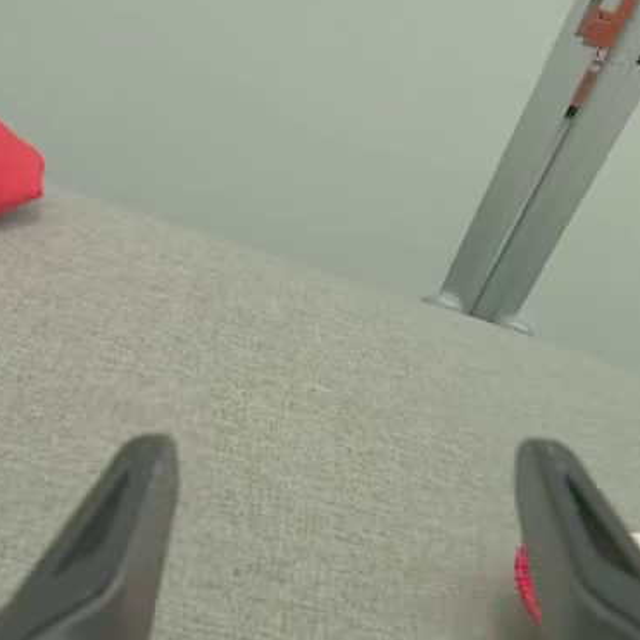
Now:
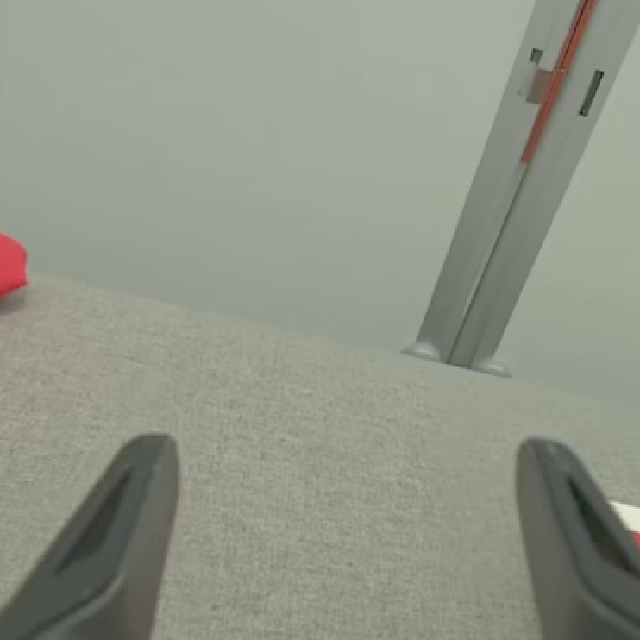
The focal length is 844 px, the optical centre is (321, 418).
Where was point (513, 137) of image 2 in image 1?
[565, 81]
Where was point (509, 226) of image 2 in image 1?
[551, 178]
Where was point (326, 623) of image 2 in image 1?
[356, 598]
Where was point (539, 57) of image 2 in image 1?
out of view
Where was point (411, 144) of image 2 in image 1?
[457, 79]
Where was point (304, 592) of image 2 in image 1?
[333, 562]
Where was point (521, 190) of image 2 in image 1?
[568, 140]
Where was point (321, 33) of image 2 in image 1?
out of view
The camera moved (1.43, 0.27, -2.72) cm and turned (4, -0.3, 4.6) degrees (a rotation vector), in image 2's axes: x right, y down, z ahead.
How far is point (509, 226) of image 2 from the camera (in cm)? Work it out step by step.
Match in image 1: (551, 178)
Lens distortion: small
Without the rotation = (551, 178) rotated by (-4, 0.3, -4.6) degrees = (534, 223)
Shift in x = 534 - 509 = 25 px
Pixels from centre = 534 - 321 = 213 px
Depth = (focal length * move right - pixels from centre * move ahead) / shift = (844 * 1.43 - 213 * (-2.72)) / 25 = (1206.92 - (-579.36)) / 25 = 1786.28 / 25 = 71.5 cm
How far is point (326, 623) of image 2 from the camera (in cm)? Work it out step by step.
Match in image 1: (356, 598)
Lens distortion: small
Without the rotation = (356, 598) rotated by (-4, 0.3, -4.6) degrees = (378, 657)
Shift in x = 378 - 326 = 52 px
Pixels from centre = 378 - 321 = 57 px
Depth = (focal length * move right - pixels from centre * move ahead) / shift = (844 * 1.43 - 57 * (-2.72)) / 52 = (1206.92 - (-155.04)) / 52 = 1361.96 / 52 = 26.2 cm
